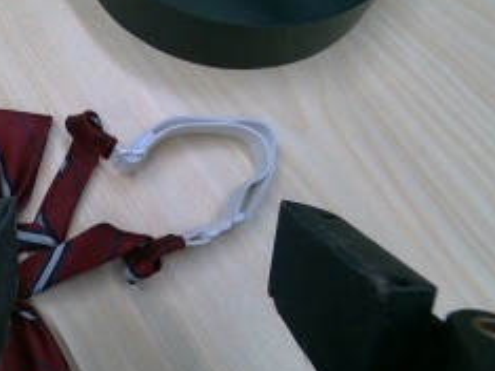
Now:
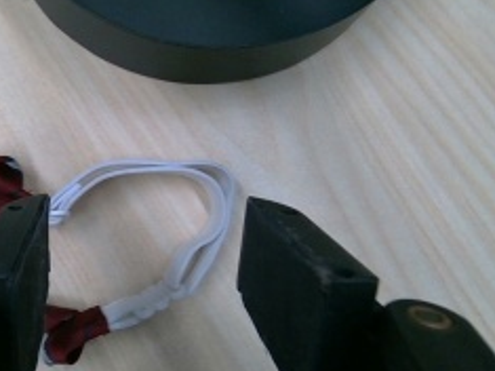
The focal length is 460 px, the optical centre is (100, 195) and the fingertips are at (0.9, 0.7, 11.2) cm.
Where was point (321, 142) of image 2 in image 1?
[338, 112]
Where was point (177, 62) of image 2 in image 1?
[222, 46]
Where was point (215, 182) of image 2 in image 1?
[260, 135]
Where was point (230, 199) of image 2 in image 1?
[273, 148]
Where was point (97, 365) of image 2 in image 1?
[168, 288]
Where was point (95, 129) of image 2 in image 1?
[157, 102]
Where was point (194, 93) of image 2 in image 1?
[235, 77]
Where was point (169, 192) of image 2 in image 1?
[220, 148]
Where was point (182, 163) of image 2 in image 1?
[234, 119]
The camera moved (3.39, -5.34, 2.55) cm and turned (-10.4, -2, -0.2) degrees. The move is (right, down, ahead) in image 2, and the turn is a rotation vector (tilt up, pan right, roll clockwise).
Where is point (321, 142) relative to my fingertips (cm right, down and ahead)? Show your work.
Same point in image 1: (338, 112)
Lens distortion: small
Without the rotation = (338, 112) rotated by (10.4, 2, 0.2) degrees = (372, 20)
Shift in y = 20 − 142 = -122 px
Pixels from centre = 20 − 195 = -175 px
Depth = (focal length × move down − pixels from centre × move ahead) / shift = (460 × (-5.34) − (-175) × 2.55) / (-122) = (-2456.4 − (-446.25)) / (-122) = -2010.15 / (-122) = 16.5 cm
Right of the camera = (x − centre x) × depth / focal length = (321 − 100) × 16.5 / 460 = 7.9 cm
Down from the camera = (y − centre y) × depth / focal length = (142 − 195) × 16.5 / 460 = -1.9 cm
Offset = (right, down, depth) − fingertips = (7.9, -1.9, 16.5) − (0.9, 0.7, 11.2) = (7.0, -2.6, 5.3) cm
Between the fingers? no
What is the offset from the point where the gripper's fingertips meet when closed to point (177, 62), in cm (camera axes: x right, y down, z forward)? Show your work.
Same point in image 1: (222, 46)
Lens distortion: small
Without the rotation = (222, 46) rotated by (10.4, 2, 0.2) degrees = (251, -55)
Shift in y = -55 − 62 = -117 px
Pixels from centre = -55 − 195 = -250 px
Depth = (focal length × move down − pixels from centre × move ahead) / shift = (460 × (-5.34) − (-250) × 2.55) / (-117) = (-2456.4 − (-637.5)) / (-117) = -1818.9 / (-117) = 15.5 cm
Right of the camera = (x − centre x) × depth / focal length = (177 − 100) × 15.5 / 460 = 2.6 cm
Down from the camera = (y − centre y) × depth / focal length = (62 − 195) × 15.5 / 460 = -4.5 cm
Offset = (right, down, depth) − fingertips = (2.6, -4.5, 15.5) − (0.9, 0.7, 11.2) = (1.7, -5.2, 4.3) cm
Between the fingers? no
